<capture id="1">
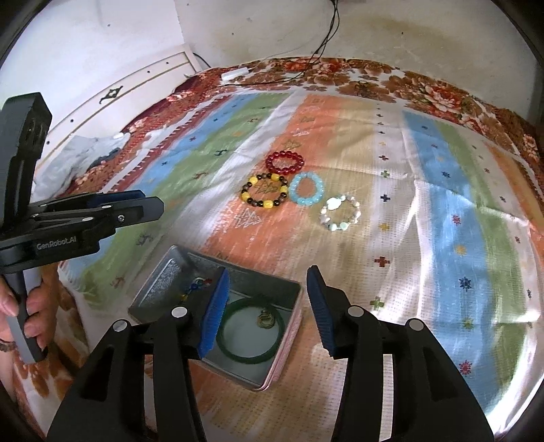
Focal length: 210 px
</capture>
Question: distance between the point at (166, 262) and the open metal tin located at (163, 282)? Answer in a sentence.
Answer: It comes to 2.1 cm.

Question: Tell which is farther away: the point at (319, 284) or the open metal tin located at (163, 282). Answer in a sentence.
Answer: The open metal tin located at (163, 282) is the farther one.

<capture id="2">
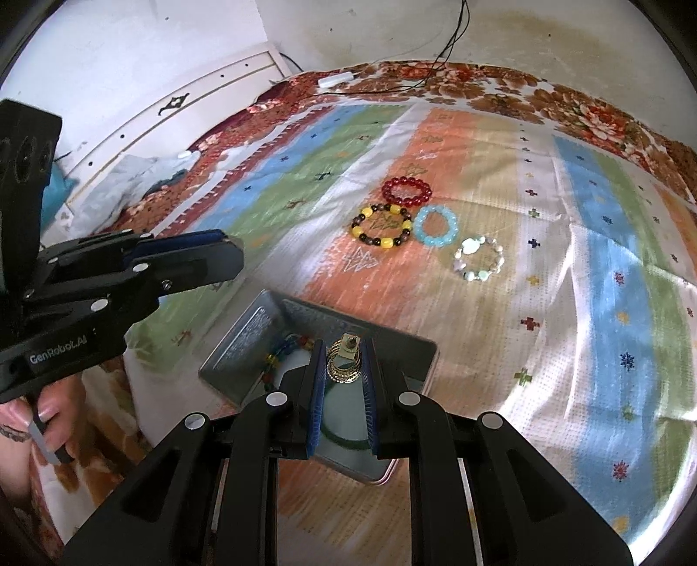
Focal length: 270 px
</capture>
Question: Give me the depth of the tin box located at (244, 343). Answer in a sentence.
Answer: It's roughly 19.6 cm from the lens.

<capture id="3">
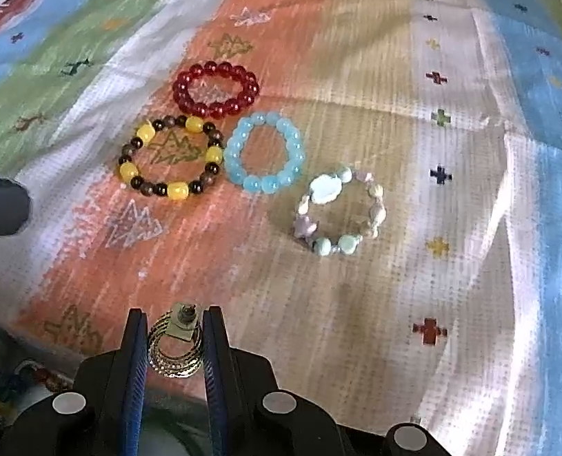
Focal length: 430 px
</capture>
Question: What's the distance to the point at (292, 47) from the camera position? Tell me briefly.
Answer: Approximately 36.7 cm.

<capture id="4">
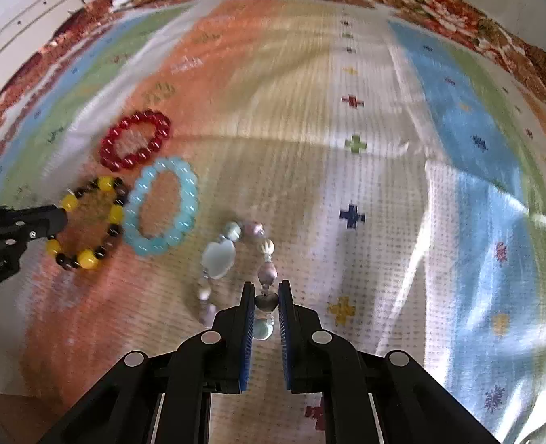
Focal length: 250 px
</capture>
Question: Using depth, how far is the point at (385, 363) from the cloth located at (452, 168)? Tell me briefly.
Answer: 17.0 cm

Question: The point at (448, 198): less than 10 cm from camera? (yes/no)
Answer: No.

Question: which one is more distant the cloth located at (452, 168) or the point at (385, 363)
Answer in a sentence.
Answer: The cloth located at (452, 168) is the more distant one.

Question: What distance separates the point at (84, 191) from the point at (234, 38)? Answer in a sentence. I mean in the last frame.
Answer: That's roughly 25.8 cm.

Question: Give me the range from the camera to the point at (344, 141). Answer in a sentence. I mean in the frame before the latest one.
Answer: The camera is 30.1 cm from the point at (344, 141).

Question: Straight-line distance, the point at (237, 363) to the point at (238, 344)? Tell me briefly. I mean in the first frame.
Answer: Around 2.1 cm, point to point.

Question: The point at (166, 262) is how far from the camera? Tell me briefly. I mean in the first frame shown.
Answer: Close to 19.4 cm.

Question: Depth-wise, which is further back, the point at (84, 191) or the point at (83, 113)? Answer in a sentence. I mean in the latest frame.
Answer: I think the point at (83, 113).

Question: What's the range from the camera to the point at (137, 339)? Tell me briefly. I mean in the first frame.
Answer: Around 6.0 cm.

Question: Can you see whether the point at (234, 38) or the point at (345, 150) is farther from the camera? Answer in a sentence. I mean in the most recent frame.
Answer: The point at (234, 38) is deeper.

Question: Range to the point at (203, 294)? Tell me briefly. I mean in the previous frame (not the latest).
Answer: Close to 23.4 cm.

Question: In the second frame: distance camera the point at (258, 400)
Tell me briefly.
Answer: Approximately 7.4 cm.

